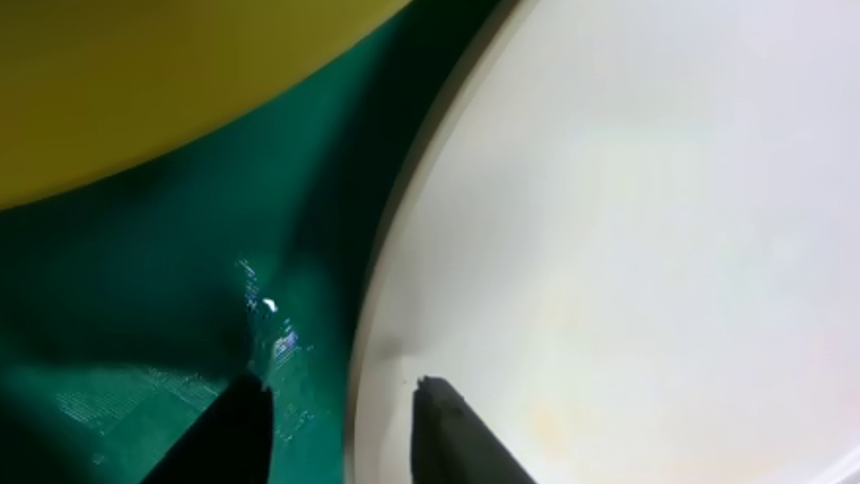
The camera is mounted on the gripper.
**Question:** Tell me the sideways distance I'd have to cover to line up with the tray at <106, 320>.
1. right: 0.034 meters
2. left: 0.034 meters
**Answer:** 2.

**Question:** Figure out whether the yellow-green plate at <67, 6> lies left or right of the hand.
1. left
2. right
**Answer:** 1.

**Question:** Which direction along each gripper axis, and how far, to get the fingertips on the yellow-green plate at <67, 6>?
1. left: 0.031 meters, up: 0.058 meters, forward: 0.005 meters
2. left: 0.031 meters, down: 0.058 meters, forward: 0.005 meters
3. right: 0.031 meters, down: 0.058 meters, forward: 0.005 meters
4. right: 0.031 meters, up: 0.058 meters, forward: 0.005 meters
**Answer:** 1.

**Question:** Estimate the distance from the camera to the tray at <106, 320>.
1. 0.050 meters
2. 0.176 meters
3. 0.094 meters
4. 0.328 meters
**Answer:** 3.

